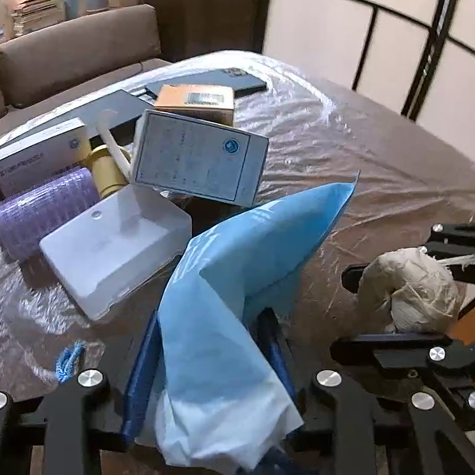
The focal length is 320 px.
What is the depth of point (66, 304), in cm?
17.2
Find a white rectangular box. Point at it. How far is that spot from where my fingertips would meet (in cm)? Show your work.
Where the fingertips would meet: pixel (207, 324), depth ≈ 13.1 cm
White rectangular box: pixel (188, 155), depth ≈ 16.9 cm
Forward = object depth − fingertip depth = 16.9 − 13.1 = 3.8 cm
Right of the fingertips ≈ -1.0 cm
Down from the fingertips ≈ -8.1 cm
Distance = √(forward² + right² + down²) = √(3.8² + (-1.0)² + (-8.1)²) = 9.0 cm
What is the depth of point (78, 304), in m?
0.172
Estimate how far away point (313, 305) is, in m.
0.180
